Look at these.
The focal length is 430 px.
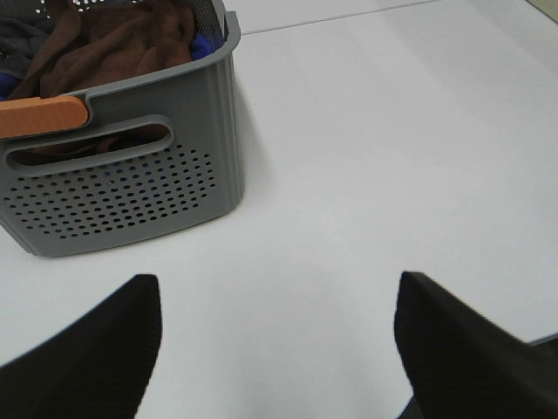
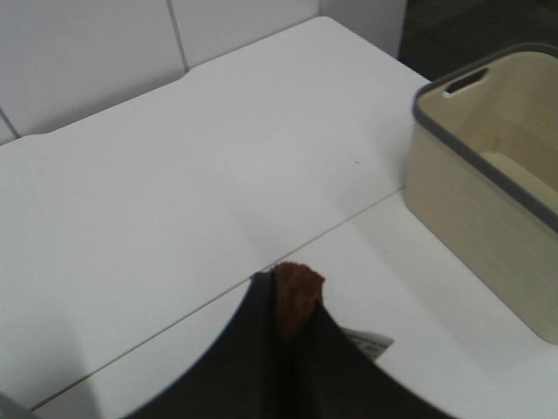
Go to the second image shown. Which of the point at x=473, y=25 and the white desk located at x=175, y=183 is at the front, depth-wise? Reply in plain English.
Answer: Pretty sure it's the white desk located at x=175, y=183.
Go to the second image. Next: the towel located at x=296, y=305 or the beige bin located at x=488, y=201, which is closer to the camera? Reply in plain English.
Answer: the towel
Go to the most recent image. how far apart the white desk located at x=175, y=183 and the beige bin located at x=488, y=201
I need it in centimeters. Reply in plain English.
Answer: Looks like 53.8 cm.
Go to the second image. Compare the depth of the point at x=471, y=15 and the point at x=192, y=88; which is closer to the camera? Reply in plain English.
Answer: That's the point at x=192, y=88.
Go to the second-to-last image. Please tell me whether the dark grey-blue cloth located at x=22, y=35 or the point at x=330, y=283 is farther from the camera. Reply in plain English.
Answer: Looks like the dark grey-blue cloth located at x=22, y=35.
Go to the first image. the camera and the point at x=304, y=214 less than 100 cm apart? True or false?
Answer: True
